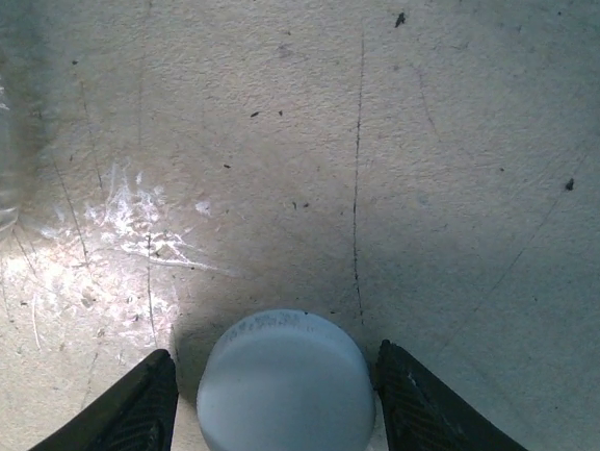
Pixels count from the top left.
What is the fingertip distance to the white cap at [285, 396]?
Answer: Approx. 1 cm
